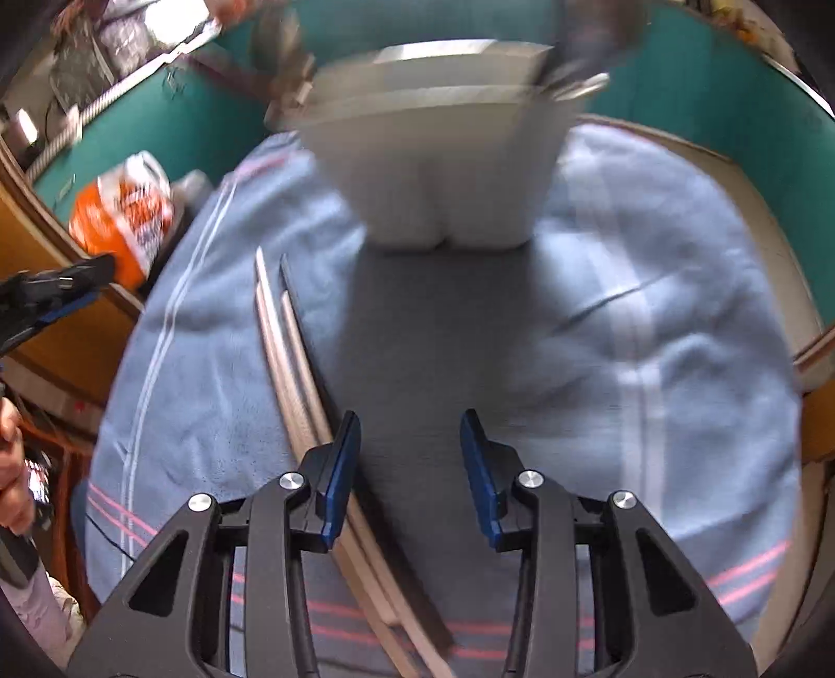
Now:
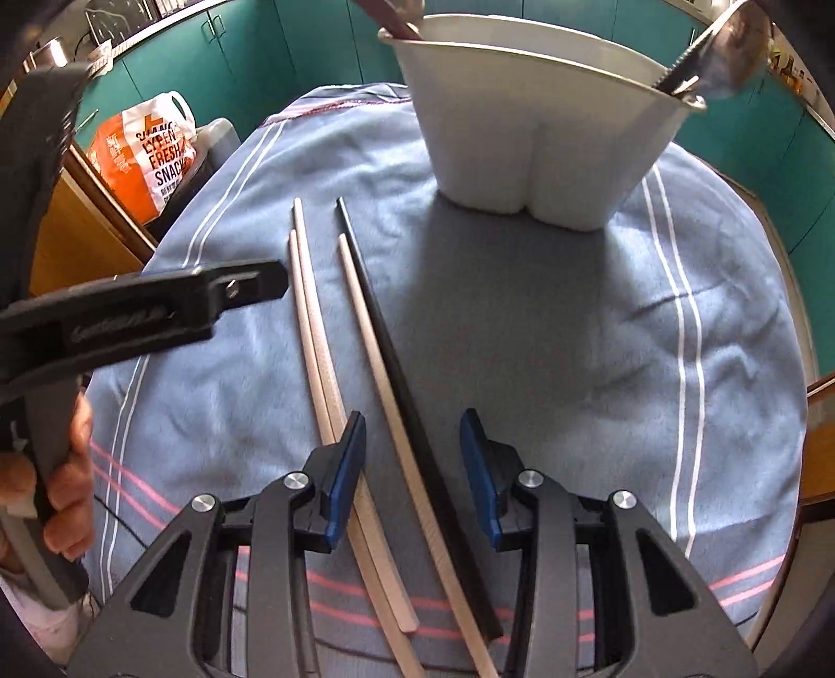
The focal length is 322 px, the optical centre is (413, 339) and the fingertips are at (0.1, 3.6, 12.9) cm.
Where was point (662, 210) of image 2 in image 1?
[595, 206]
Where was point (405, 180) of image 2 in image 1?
[338, 230]
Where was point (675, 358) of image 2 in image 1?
[618, 361]
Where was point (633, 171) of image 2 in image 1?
[530, 183]
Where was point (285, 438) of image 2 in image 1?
[253, 479]
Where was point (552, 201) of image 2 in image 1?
[467, 229]
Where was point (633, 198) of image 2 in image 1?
[558, 202]
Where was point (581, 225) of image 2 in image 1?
[503, 244]
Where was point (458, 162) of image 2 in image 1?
[371, 213]
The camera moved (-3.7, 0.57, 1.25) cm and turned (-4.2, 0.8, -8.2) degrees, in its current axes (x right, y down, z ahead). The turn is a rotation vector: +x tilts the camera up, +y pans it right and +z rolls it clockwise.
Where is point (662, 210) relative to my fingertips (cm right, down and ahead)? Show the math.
Same point in image 1: (595, 206)
Lens distortion: too large to triangulate
Estimated depth: about 15.1 cm
Right of the camera: about 16.4 cm
Down from the camera: about -8.5 cm
From the fingertips = (right, down, depth) - fingertips = (16.4, -8.5, 15.1) - (0.1, 3.6, 12.9) = (16.3, -12.1, 2.2) cm
Between the fingers? no
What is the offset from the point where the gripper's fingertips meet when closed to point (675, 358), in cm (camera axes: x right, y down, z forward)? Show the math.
Same point in image 1: (618, 361)
Lens distortion: too large to triangulate
Estimated depth: about 12.4 cm
Right of the camera: about 13.4 cm
Down from the camera: about 0.9 cm
From the fingertips = (right, down, depth) - fingertips = (13.4, 0.9, 12.4) - (0.1, 3.6, 12.9) = (13.3, -2.7, -0.5) cm
Between the fingers? no
